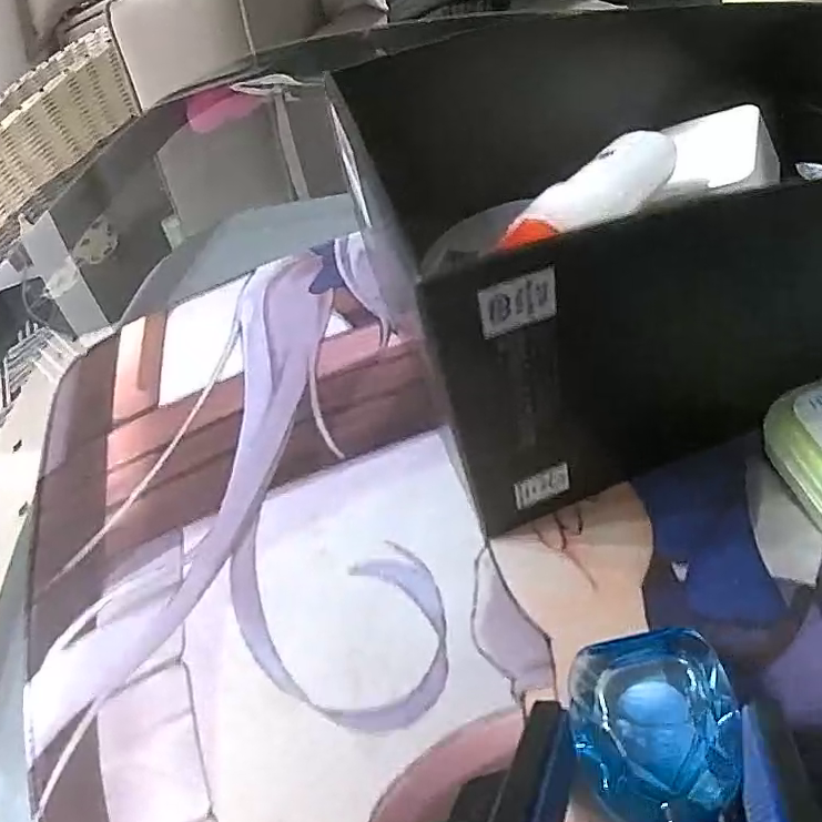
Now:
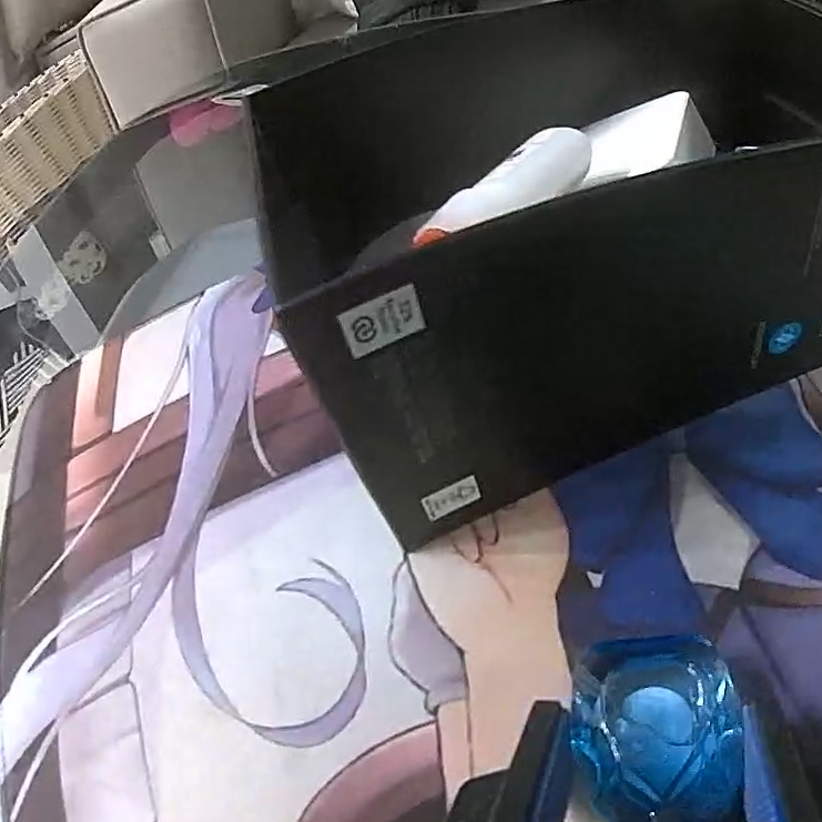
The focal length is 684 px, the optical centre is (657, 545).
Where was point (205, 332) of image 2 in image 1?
[258, 310]
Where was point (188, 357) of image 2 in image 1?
[240, 335]
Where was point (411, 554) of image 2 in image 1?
[492, 540]
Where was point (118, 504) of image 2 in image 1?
[165, 479]
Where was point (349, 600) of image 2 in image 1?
[428, 584]
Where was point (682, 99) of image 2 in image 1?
[754, 113]
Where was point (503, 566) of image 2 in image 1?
[587, 556]
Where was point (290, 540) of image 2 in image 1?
[361, 523]
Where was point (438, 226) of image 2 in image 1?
[539, 217]
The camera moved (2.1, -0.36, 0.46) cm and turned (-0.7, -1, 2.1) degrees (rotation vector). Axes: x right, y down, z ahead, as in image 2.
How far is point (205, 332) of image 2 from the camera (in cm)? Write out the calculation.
Match in image 1: (258, 310)
Lens distortion: too large to triangulate
Estimated depth: about 18.4 cm
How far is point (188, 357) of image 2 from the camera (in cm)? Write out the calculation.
Match in image 1: (240, 335)
Lens distortion: too large to triangulate
Estimated depth: about 17.8 cm
